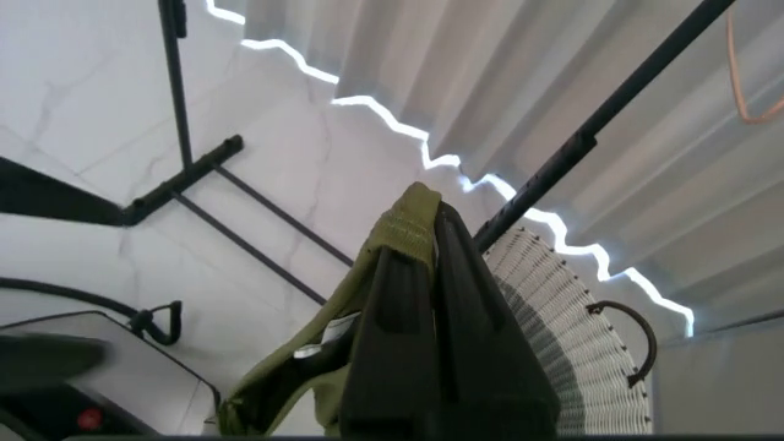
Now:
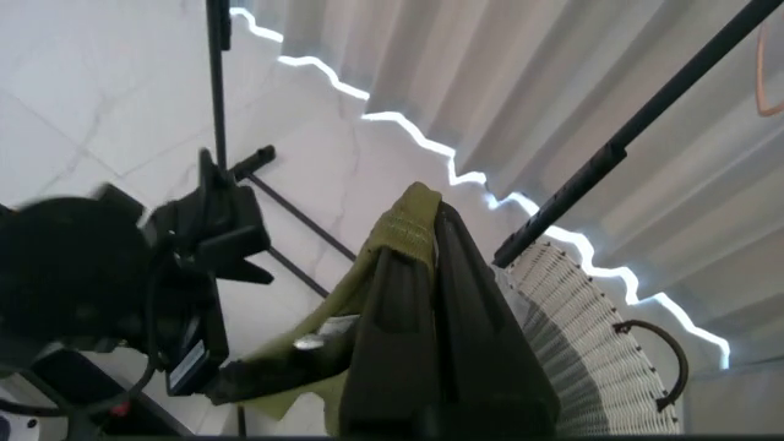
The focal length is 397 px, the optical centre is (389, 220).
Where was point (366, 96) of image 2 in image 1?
[336, 80]
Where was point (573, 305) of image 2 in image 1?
[548, 288]
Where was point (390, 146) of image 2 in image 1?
[362, 131]
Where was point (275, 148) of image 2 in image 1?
[242, 138]
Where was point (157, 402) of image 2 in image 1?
[130, 412]
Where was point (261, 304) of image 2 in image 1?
[237, 300]
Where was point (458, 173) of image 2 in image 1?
[432, 156]
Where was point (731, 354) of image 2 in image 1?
[696, 322]
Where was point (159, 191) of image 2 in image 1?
[122, 189]
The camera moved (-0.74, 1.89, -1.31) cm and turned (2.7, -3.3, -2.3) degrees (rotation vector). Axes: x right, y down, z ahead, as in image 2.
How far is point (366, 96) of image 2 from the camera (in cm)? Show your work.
In image 1: (336, 80)
Lens distortion: small
With the camera's turn undone = (336, 80) rotated by (-2.7, 3.3, 2.3) degrees = (365, 100)
Disparity in y = 100 - 96 = 4 px, too small to triangulate
Depth: about 150.7 cm
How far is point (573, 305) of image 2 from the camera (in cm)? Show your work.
In image 1: (548, 288)
Lens distortion: small
With the camera's turn undone = (548, 288) rotated by (-2.7, 3.3, 2.3) degrees = (574, 316)
Disparity in y = 316 - 305 = 11 px
Pixels from centre = 316 - 220 = 96 px
Depth = (focal length * move down - pixels from centre * move ahead) / disparity = (397 * 1.89 - 96 * (-1.31)) / 11 = (750.33 - (-125.76)) / 11 = 876.09 / 11 = 79.6 cm
